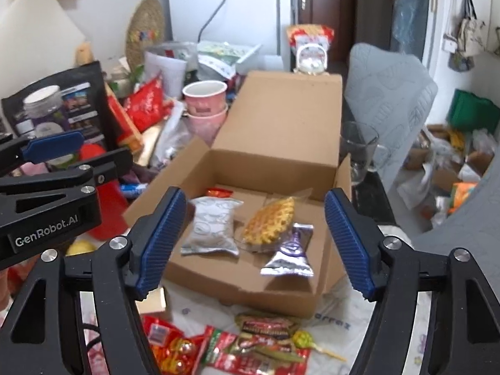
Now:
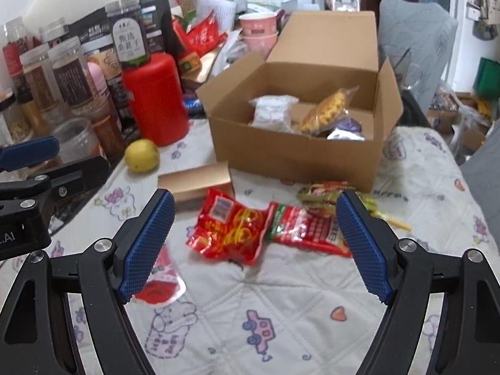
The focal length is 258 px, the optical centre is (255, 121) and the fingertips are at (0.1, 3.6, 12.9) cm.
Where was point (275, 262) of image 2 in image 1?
out of view
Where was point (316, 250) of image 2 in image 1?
out of view
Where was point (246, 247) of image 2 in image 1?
out of view
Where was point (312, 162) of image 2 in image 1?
[247, 299]
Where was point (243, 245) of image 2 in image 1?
out of view
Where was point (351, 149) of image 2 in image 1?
[285, 299]
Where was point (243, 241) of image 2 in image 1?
[178, 373]
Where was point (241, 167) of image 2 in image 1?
[179, 282]
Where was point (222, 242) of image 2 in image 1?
[161, 365]
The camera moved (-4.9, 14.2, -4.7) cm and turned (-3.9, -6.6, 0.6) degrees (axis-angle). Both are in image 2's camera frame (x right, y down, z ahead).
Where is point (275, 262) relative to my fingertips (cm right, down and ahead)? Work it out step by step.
In image 1: out of view, so can't triangulate
Depth by eye ≈ 24.8 cm
Right of the camera ≈ 2.2 cm
Down from the camera ≈ 15.1 cm
Offset = (right, down, depth) − fingertips = (2.2, 15.1, 24.8) − (0.1, 3.6, 12.9) = (2.1, 11.5, 11.9) cm
Between the fingers? no
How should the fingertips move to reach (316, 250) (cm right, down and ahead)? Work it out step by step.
In image 1: out of view, so can't triangulate
Depth by eye ≈ 25.3 cm
Right of the camera ≈ 6.8 cm
Down from the camera ≈ 14.2 cm
Offset = (right, down, depth) − fingertips = (6.8, 14.2, 25.3) − (0.1, 3.6, 12.9) = (6.7, 10.6, 12.4) cm
Between the fingers? no
